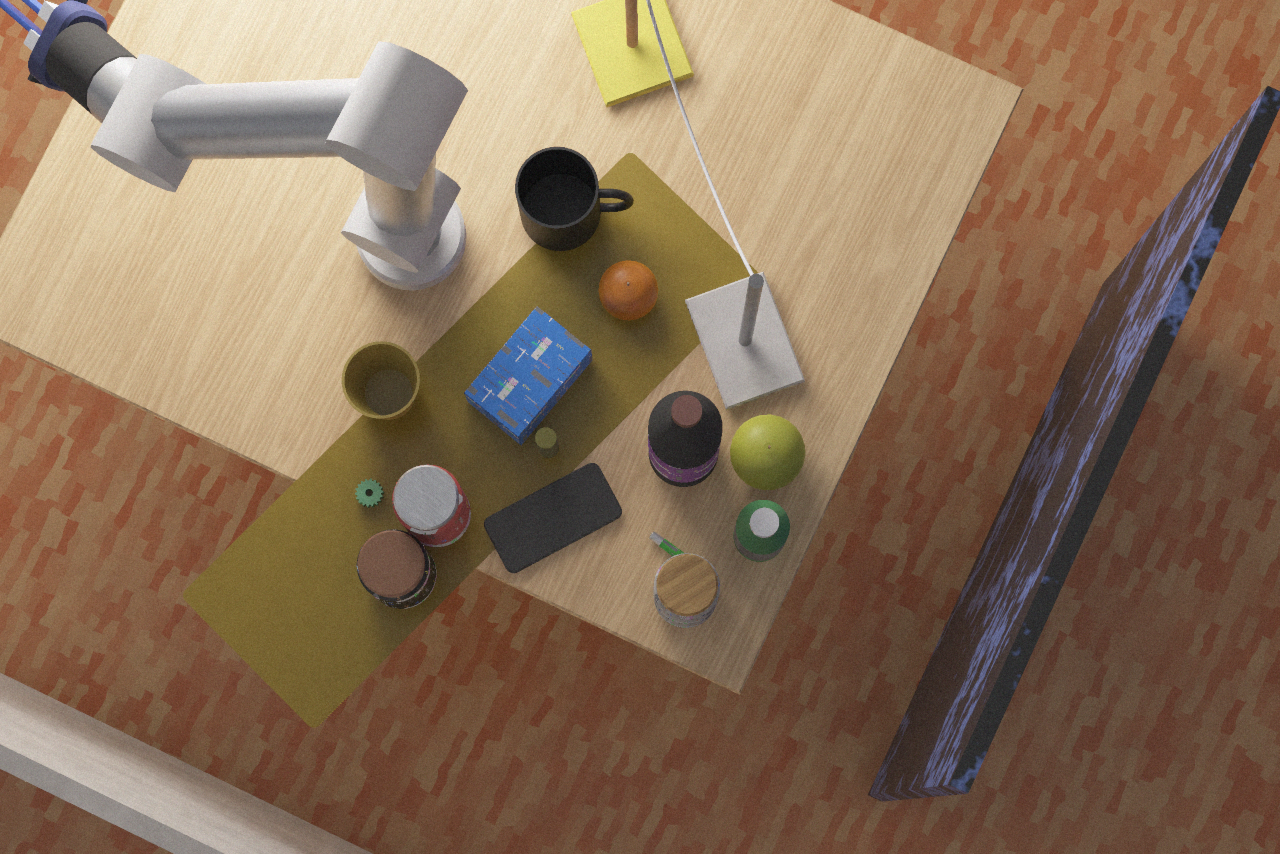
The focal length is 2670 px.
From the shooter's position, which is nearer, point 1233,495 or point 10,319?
point 10,319

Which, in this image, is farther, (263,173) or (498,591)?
(498,591)

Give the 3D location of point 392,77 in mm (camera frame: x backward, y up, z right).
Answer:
(-2323, 304, -215)

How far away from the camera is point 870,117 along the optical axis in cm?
295.8

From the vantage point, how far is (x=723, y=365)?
2903 millimetres

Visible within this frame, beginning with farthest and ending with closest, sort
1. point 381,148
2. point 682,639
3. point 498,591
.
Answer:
point 498,591 → point 682,639 → point 381,148

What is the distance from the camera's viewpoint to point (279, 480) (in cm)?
358.4

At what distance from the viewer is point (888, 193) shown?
2945 mm

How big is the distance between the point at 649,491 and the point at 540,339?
0.672ft

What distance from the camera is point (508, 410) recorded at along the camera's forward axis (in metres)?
2.846

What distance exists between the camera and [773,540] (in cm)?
277.9

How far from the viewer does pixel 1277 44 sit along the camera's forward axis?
3.665m

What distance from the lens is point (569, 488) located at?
289.0 cm

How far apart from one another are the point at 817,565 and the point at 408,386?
84.7cm

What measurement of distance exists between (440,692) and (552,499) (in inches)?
28.67

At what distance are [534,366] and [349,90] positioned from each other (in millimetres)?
563

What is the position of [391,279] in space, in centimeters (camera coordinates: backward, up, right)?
(-289.9, 16.0, -26.9)

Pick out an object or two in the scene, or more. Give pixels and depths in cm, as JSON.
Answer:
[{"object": "cup", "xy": [381, 380], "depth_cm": 291.2}, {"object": "cylinder", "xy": [547, 442], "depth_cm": 283.1}]
